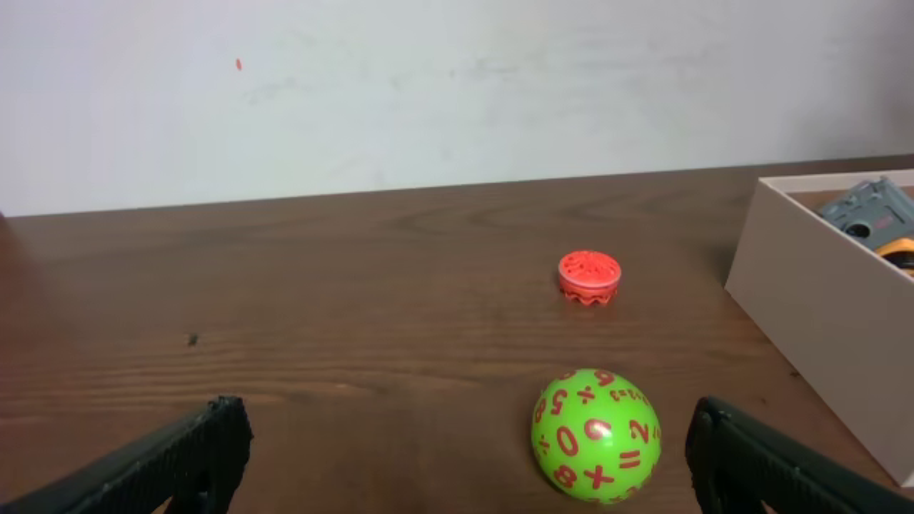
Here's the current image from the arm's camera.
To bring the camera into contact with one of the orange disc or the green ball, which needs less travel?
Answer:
The green ball.
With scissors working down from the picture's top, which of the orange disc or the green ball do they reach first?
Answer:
The orange disc.
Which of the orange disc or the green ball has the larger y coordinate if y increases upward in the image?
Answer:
The orange disc.
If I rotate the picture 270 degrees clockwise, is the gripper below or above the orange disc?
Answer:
Below.
